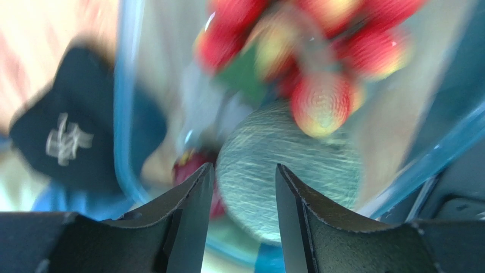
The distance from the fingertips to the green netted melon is 3.0 cm.
